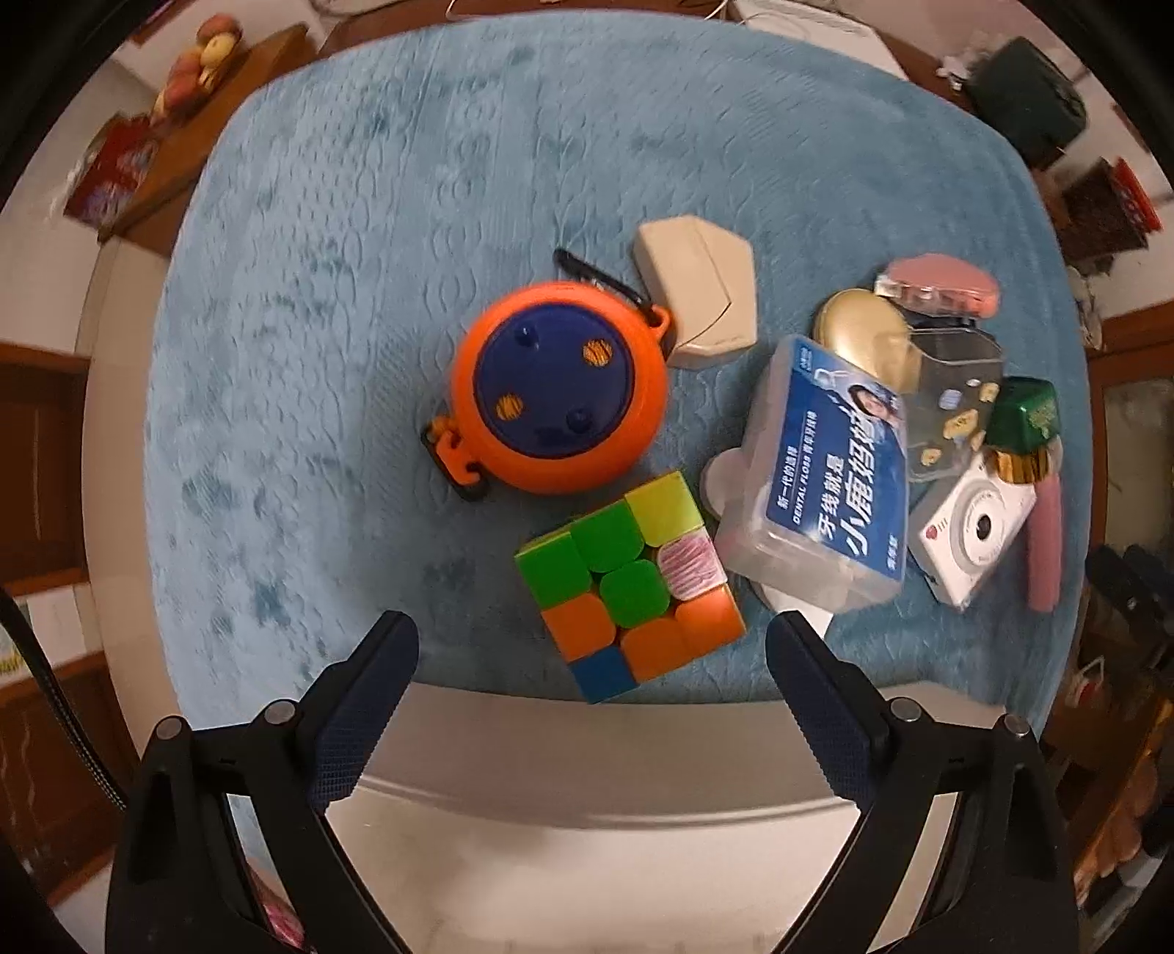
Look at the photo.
please estimate depth for the multicoloured puzzle cube 13 centimetres.
Looking at the multicoloured puzzle cube, how wide is it? 5 centimetres.
